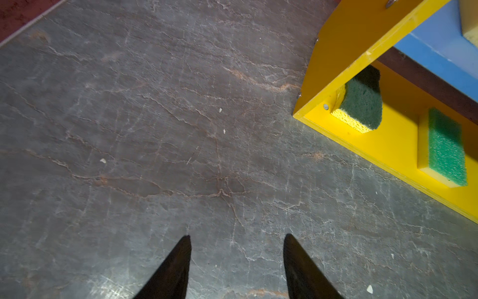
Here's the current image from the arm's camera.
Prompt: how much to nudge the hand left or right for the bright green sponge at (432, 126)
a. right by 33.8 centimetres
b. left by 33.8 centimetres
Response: a

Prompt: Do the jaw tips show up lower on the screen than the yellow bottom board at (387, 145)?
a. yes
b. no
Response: a

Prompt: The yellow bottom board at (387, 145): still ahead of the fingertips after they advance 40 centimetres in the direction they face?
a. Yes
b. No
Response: b

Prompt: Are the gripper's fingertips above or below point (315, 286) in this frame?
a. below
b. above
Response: b

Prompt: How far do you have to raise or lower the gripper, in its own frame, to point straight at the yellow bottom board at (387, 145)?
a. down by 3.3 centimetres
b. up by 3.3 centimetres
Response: a

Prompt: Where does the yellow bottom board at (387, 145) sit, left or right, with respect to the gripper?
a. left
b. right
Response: b

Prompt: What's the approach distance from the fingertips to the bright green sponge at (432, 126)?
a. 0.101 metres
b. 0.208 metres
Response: b

